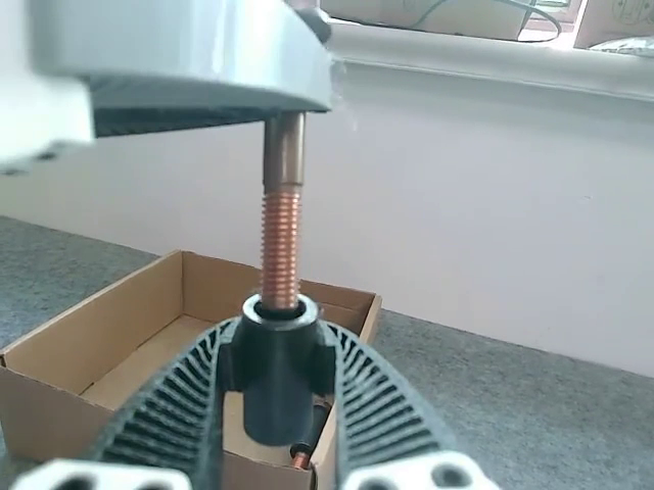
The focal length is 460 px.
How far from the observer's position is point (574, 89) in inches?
14.59

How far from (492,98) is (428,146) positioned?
0.065 metres

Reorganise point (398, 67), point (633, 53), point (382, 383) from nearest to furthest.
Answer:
point (382, 383), point (633, 53), point (398, 67)

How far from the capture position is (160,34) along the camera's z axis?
0.063 m

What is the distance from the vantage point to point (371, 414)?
9.0 cm

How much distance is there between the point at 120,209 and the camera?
0.555 metres

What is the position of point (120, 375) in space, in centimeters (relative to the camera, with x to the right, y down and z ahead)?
(-14.2, 10.0, 33.6)

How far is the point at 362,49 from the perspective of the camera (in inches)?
15.71

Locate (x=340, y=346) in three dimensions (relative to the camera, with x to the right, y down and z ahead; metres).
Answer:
(0.005, 0.027, 0.112)

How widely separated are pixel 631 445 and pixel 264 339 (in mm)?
348

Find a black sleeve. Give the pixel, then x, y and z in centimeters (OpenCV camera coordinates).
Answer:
[277,374], at (-1.0, 3.3, 11.1)

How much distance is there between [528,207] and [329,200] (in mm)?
183

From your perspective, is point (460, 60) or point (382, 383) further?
point (460, 60)

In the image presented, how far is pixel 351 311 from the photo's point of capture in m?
0.367

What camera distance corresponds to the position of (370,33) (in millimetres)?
390

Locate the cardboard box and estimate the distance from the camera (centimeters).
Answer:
(111,331), 32.6 centimeters

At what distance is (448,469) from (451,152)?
1.231ft

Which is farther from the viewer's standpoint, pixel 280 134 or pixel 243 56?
pixel 280 134

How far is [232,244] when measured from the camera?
0.518 m
